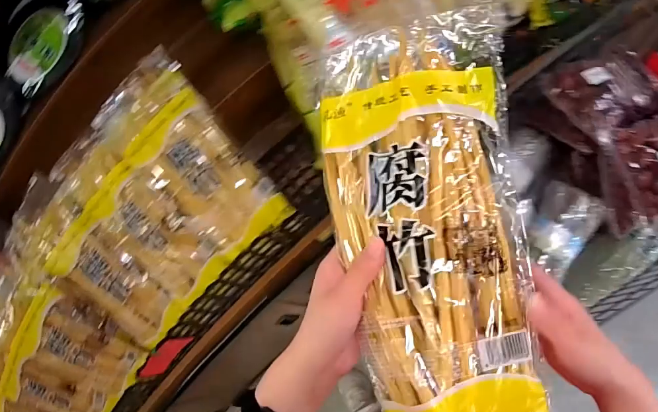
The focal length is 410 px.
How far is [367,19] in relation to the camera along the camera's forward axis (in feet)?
1.691

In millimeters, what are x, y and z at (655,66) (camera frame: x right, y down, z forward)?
(632, -345, 618)

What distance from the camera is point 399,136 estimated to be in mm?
297

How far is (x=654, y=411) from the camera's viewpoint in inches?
8.41

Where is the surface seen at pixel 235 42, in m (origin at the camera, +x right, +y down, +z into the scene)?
(-0.220, -0.362, 0.831)

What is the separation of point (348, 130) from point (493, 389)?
8.88 inches

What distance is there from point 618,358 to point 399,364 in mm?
168

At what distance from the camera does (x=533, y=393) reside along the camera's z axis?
237mm

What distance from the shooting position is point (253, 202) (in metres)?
0.681

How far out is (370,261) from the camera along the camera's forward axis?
0.969 ft

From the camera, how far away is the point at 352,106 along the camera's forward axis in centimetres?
32.5

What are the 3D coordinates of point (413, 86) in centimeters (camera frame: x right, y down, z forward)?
(5.8, -9.2, 29.7)

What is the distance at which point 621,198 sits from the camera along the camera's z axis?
56.2cm

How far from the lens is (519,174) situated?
643 millimetres
